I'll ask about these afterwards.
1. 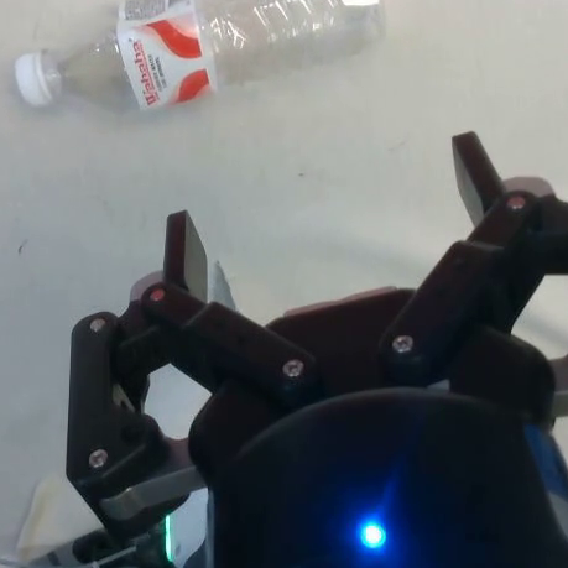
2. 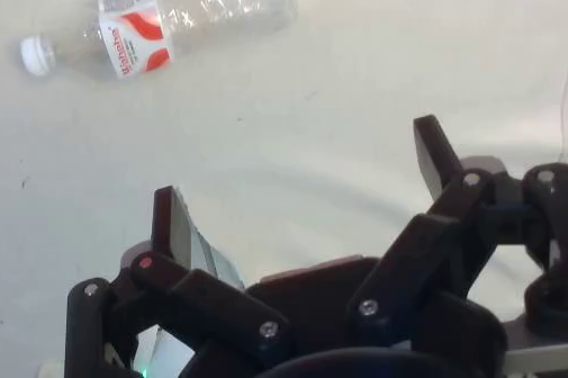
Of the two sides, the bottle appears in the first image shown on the left.
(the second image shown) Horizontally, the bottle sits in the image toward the left.
